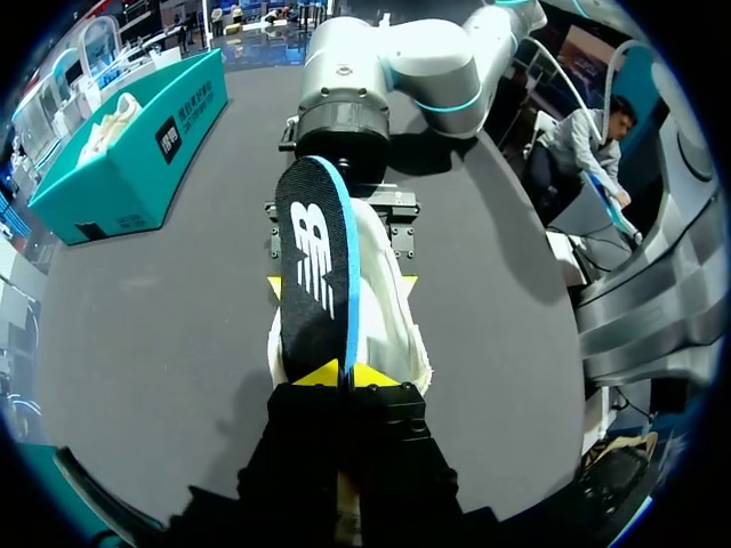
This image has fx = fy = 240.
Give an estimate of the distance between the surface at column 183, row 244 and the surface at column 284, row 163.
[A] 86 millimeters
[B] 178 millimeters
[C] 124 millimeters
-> B
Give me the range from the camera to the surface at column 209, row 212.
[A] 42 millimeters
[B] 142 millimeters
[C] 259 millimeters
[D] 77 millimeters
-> C
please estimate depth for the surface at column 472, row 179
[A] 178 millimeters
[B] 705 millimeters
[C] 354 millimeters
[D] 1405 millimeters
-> C
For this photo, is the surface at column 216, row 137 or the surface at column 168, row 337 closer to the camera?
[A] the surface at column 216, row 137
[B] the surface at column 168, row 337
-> B
